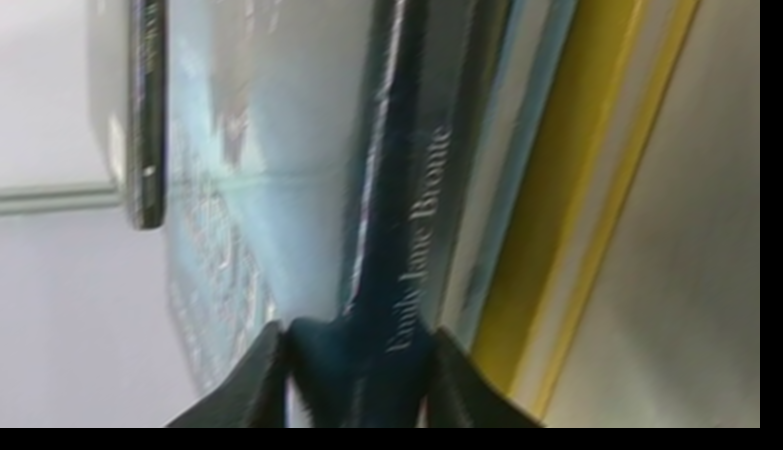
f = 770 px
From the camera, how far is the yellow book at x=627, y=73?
0.12m

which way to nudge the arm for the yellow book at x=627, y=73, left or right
Right

